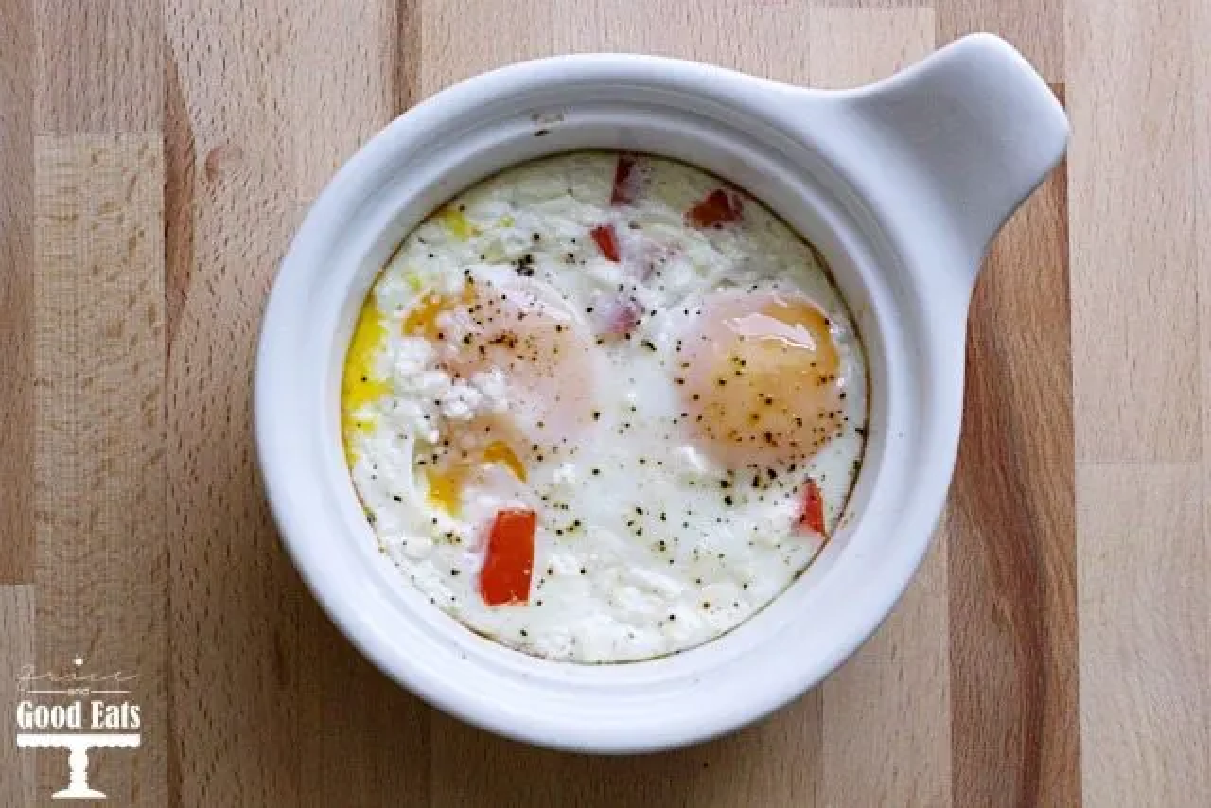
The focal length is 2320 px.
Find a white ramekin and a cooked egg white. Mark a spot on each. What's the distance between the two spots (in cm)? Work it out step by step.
White ramekin: pixel (807, 167), depth ~ 47.8 cm
Cooked egg white: pixel (604, 404), depth ~ 48.8 cm
Offset across the image ~ 6.4 cm
Depth offset = 48.8 - 47.8 = 1.0 cm
Total distance = sqrt(offset across the image**2 + depth offset**2) = sqrt(6.4**2 + 1.0**2) = 6.5 cm
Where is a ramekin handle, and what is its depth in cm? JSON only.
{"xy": [971, 133], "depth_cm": 45.9}
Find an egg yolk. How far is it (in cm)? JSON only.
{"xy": [523, 368], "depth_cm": 48.8}
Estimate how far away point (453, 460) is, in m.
0.49
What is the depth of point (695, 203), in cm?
49.6
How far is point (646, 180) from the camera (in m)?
0.49
